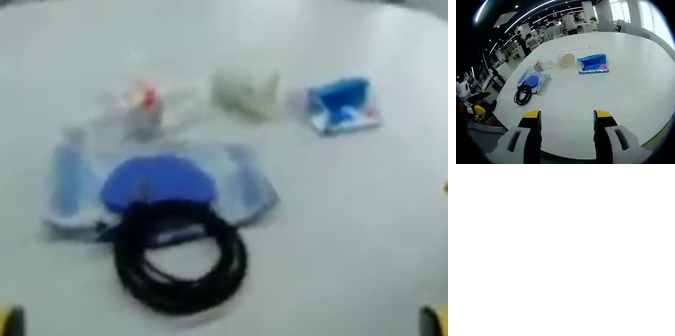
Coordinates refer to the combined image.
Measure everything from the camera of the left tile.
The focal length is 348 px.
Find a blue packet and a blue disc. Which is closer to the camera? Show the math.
Blue packet: at (342, 105), depth ≈ 49.9 cm
Blue disc: at (156, 182), depth ≈ 33.5 cm
Compare the depths: 33.5 < 49.9
Closer: blue disc
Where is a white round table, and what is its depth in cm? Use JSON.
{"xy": [368, 259], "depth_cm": 30.6}
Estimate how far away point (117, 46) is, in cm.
61.6
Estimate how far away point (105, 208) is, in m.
0.306
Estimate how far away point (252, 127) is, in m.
0.455
